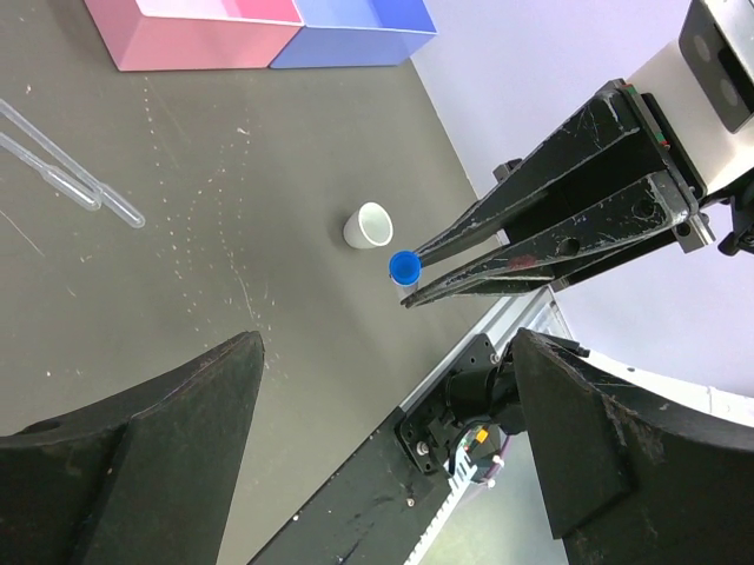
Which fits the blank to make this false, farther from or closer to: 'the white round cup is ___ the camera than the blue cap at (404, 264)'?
Closer to
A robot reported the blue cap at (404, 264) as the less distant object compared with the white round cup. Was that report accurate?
Yes
